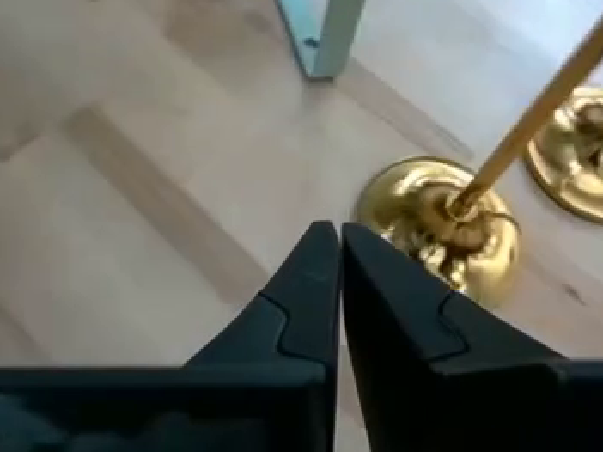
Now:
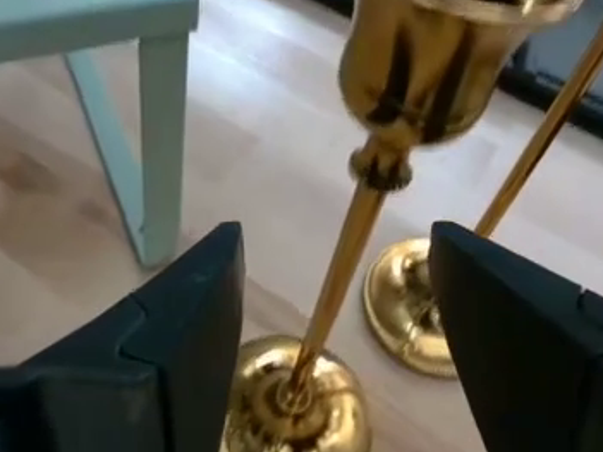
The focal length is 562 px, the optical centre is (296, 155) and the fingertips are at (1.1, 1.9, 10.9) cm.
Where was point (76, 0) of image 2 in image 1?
out of view
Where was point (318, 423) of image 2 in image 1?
[476, 241]
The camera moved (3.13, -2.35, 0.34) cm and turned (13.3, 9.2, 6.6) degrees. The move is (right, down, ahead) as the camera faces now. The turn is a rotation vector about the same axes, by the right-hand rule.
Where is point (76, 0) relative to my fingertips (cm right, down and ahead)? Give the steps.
In image 1: out of view, so can't triangulate
Estimated depth ≈ 14.5 cm
Right of the camera = (x - centre x) × depth / focal length = (76 - 296) × 14.5 / 562 = -5.7 cm
Down from the camera = (y - centre y) × depth / focal length = (0 - 155) × 14.5 / 562 = -4.0 cm
From the fingertips = (right, down, depth) - fingertips = (-5.7, -4.0, 14.5) - (1.1, 1.9, 10.9) = (-6.8, -5.9, 3.6) cm
Between the fingers? no
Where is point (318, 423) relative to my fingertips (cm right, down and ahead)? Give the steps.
In image 1: (476, 241)
Lens distortion: small
With the camera's turn undone = (476, 241) rotated by (-13.3, -9.2, -6.6) degrees = (404, 358)
Parallax in x = 404 - 318 = 86 px
Pixels from centre = 404 - 296 = 108 px
Depth = (focal length × move right - pixels from centre × move ahead) / parallax = (562 × 3.13 - 108 × 0.34) / 86 = (1759.06 - 36.72) / 86 = 1722.34 / 86 = 20.0 cm
Right of the camera = (x - centre x) × depth / focal length = (318 - 296) × 20.0 / 562 = 0.8 cm
Down from the camera = (y - centre y) × depth / focal length = (423 - 155) × 20.0 / 562 = 9.5 cm
From the fingertips = (right, down, depth) - fingertips = (0.8, 9.5, 20.0) - (1.1, 1.9, 10.9) = (-0.3, 7.6, 9.1) cm
Between the fingers? no
